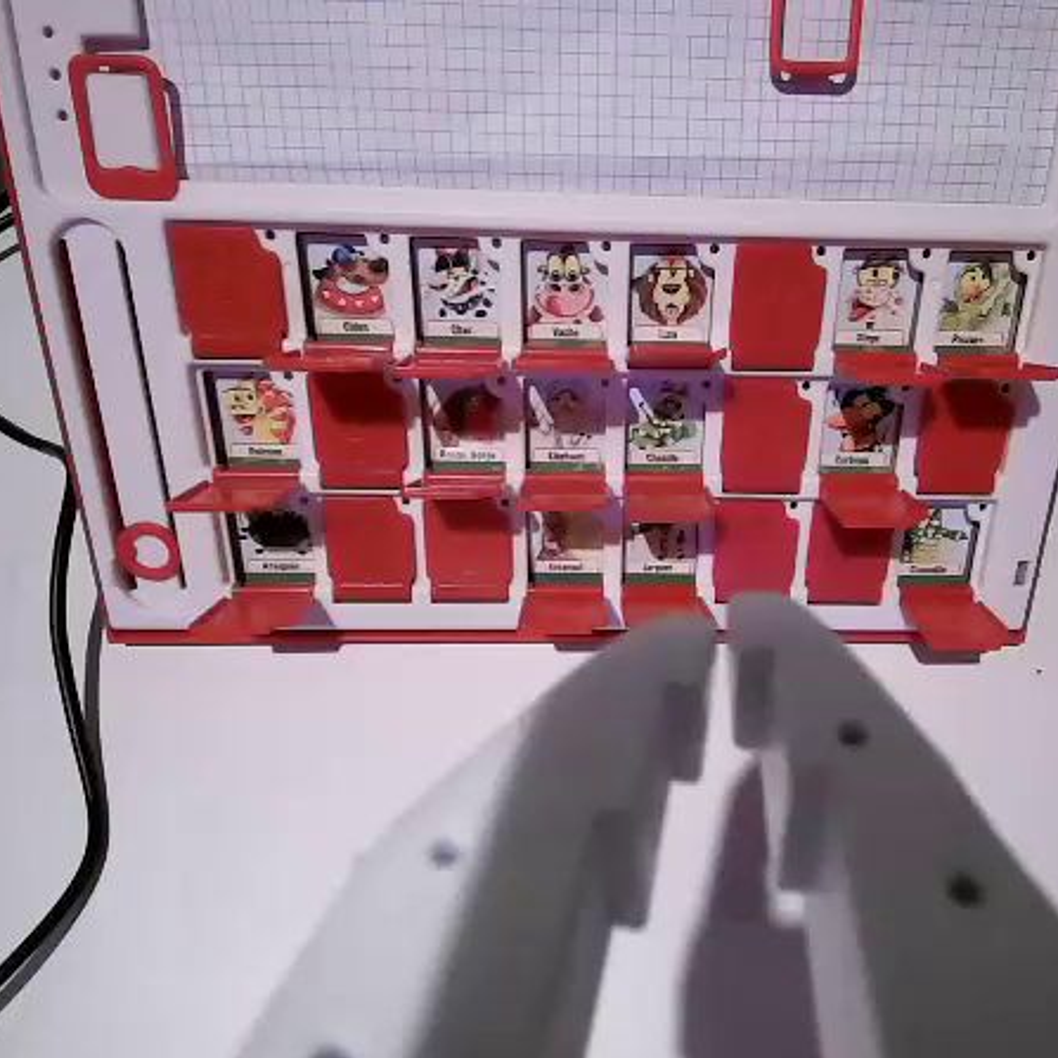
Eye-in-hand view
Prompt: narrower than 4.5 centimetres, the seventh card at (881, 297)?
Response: yes

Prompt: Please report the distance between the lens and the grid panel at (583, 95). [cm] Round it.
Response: approx. 22 centimetres

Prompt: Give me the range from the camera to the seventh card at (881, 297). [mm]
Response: approx. 249 millimetres

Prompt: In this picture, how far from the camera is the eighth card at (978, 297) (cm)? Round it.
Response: approx. 25 centimetres

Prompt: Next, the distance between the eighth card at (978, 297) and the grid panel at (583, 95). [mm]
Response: approx. 130 millimetres

